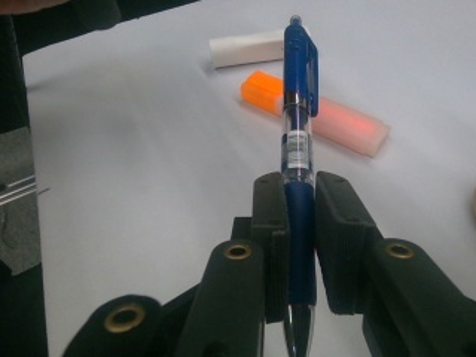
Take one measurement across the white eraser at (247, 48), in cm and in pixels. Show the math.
Real size ≈ 2.5 cm
Edges: (245, 34), (249, 63)
Size in the image = √((249 - 245)² + (63 - 34)²) = 29 px
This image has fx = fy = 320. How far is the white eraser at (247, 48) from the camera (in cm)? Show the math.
Distance from the camera = focal length × real size / size in the image = 320 × 2.5 / 29 = 27.6 cm
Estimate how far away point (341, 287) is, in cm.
7.5
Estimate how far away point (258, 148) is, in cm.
22.8
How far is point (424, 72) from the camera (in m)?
0.27
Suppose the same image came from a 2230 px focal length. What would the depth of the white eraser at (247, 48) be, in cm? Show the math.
Distance from the camera = focal length × real size / size in the image = 2230 × 2.5 / 29 = 192.2 cm
